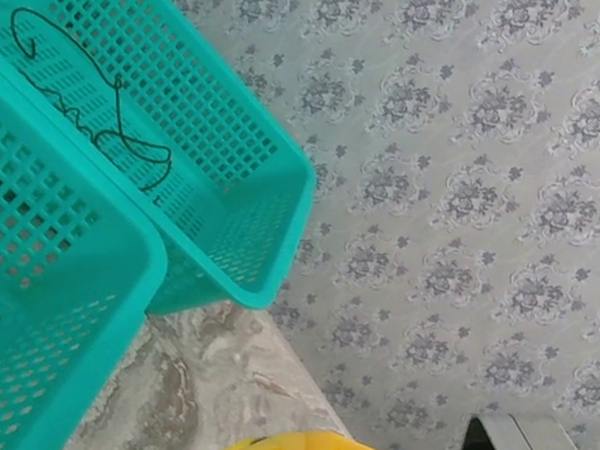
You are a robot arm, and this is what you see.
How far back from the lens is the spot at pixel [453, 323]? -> Approximately 0.565 metres.
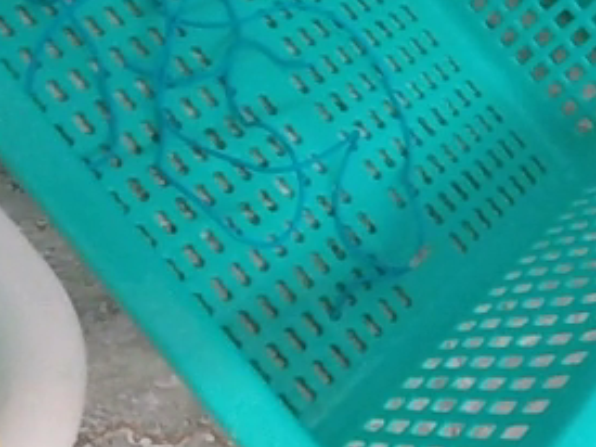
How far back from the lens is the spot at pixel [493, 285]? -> Approximately 0.330 metres.
